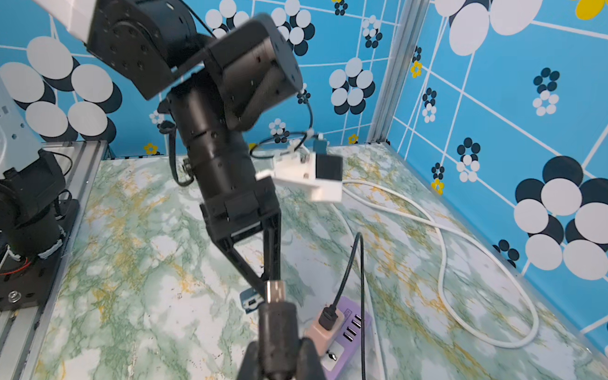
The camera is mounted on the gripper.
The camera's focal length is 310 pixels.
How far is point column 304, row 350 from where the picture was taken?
86 mm.

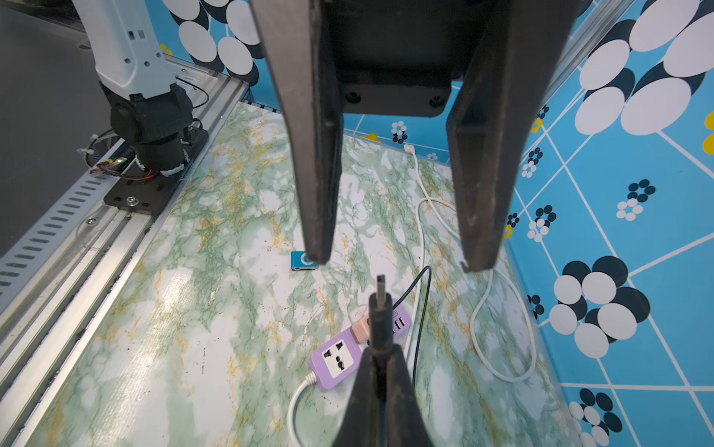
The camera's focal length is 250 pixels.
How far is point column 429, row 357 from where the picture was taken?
422 mm.

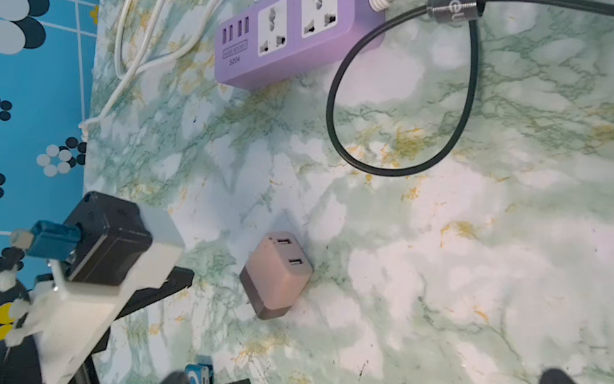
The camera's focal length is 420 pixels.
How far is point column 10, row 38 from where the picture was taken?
657 mm.

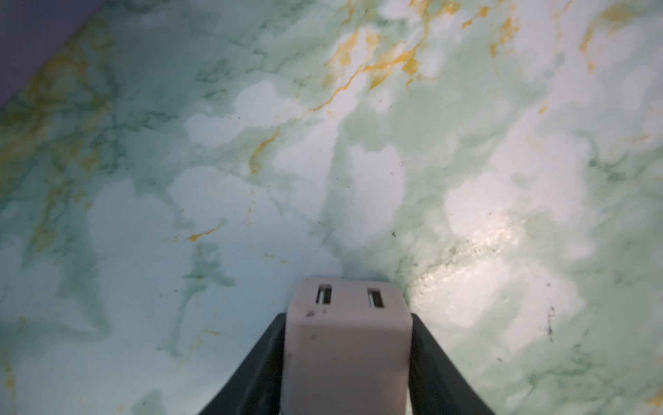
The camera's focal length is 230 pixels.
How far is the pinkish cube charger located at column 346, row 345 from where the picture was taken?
73 mm.

